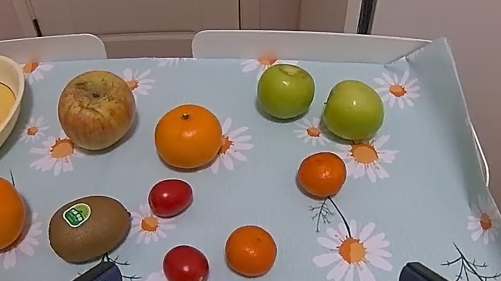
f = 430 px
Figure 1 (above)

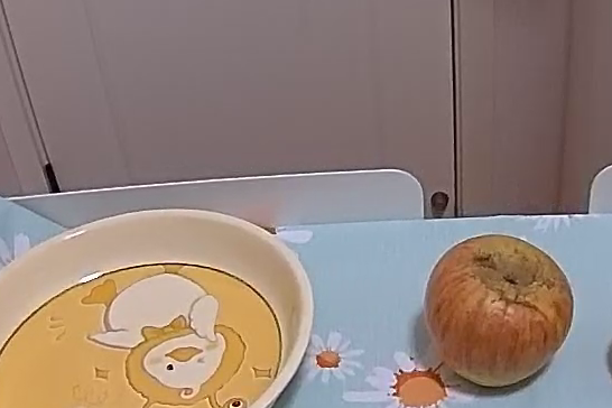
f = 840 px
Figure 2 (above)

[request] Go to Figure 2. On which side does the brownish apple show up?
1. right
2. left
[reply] 1
